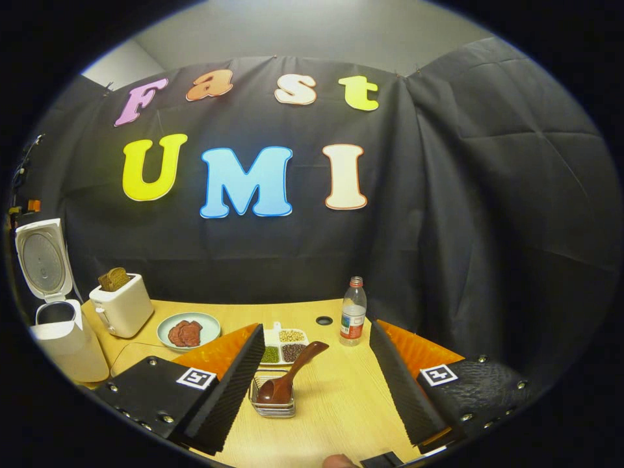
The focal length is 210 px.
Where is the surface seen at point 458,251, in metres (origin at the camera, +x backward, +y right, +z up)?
(-0.602, 0.513, -0.069)

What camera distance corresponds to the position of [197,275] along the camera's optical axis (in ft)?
2.53

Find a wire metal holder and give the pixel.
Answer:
(276, 412)

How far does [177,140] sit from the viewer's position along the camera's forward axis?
68.5cm

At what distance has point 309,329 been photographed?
22.08 inches

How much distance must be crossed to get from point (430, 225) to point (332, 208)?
1.321ft

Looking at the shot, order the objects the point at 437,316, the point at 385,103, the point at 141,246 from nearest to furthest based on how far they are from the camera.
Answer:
1. the point at 437,316
2. the point at 141,246
3. the point at 385,103

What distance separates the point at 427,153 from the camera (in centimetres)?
72.5

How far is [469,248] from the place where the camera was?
0.57 metres

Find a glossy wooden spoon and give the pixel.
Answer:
(285, 381)

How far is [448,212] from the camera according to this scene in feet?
2.13

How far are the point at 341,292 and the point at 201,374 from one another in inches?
33.88

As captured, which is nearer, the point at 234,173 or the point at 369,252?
the point at 234,173

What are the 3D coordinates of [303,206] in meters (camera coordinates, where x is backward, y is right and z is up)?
(-0.830, -0.032, 0.125)

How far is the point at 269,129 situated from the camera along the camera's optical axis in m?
0.79

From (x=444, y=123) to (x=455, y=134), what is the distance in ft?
0.33

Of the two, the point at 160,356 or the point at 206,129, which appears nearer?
the point at 160,356

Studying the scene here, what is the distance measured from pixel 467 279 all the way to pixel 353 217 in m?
0.54

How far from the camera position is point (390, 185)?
0.84 metres
